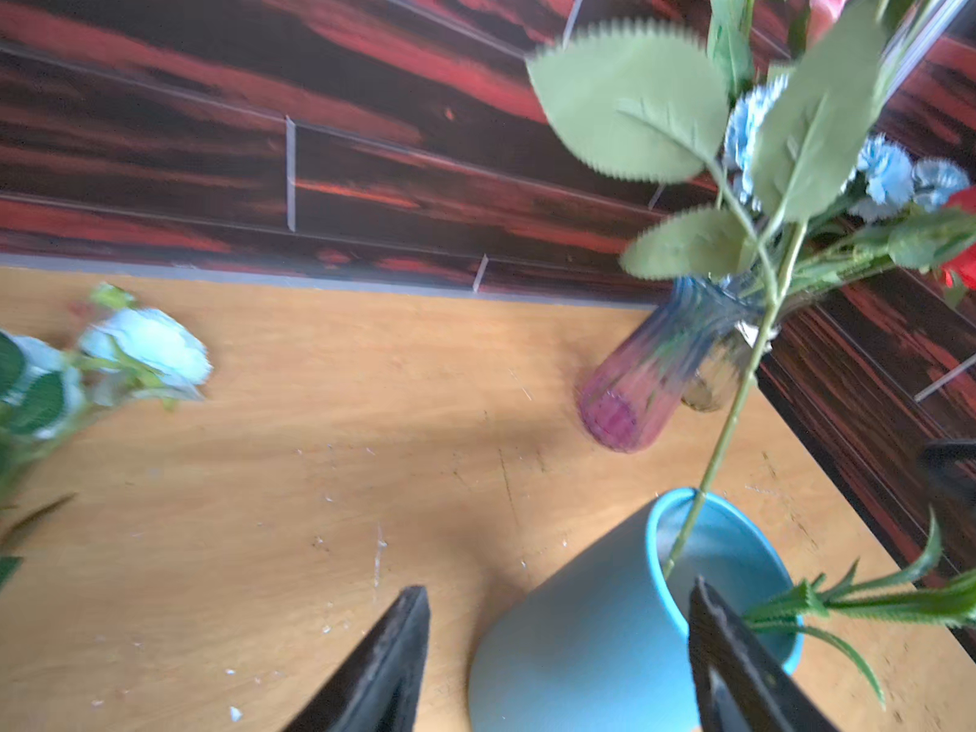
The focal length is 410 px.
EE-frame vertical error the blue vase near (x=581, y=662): 91 mm down
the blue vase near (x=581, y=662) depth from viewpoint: 171 mm
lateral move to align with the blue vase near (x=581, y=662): 13 mm right
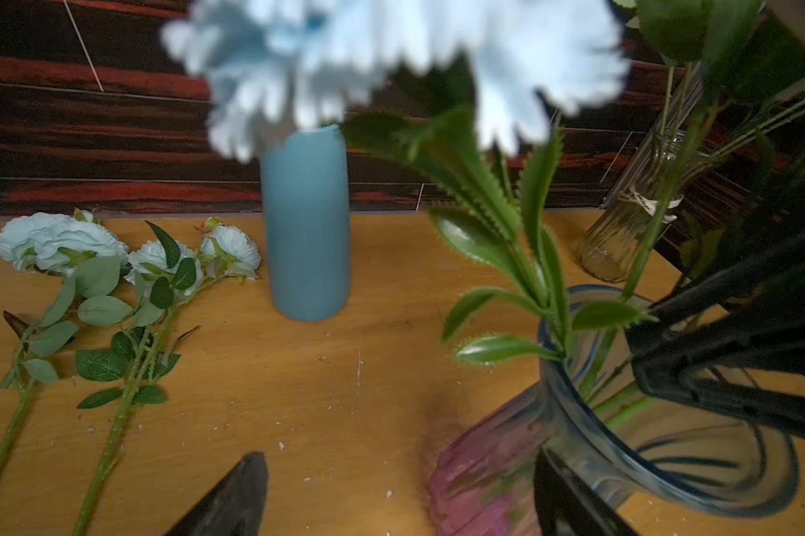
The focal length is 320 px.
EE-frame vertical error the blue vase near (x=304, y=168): 50 mm up
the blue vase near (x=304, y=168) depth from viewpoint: 271 mm
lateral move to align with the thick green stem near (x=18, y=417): 319 mm left
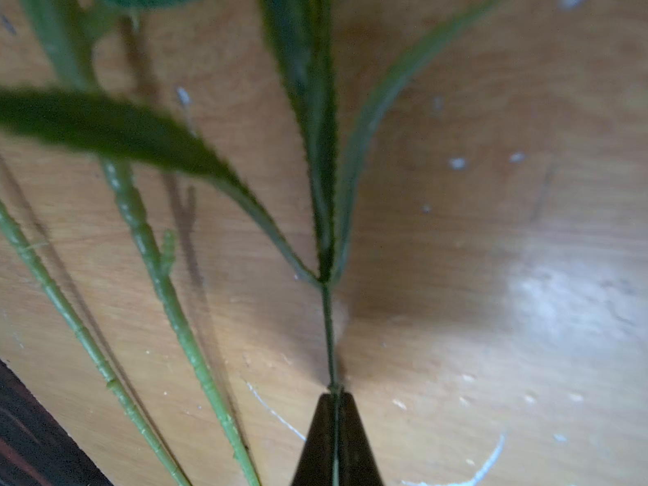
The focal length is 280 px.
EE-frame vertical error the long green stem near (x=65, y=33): 101 mm up
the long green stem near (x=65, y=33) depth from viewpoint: 64 mm
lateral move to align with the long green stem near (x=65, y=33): 62 mm left
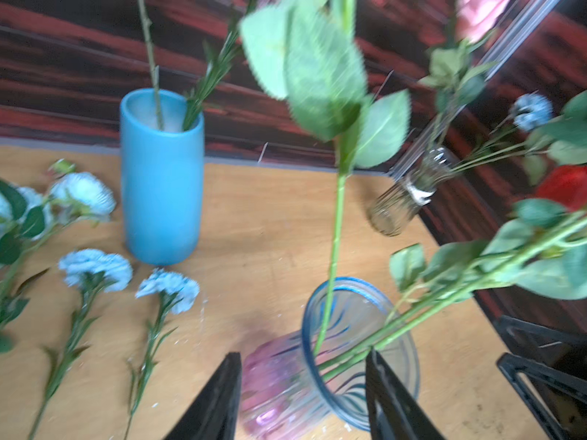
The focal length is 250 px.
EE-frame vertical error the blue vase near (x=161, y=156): 34 mm up
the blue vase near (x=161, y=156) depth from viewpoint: 240 mm
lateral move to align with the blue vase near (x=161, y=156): 133 mm left
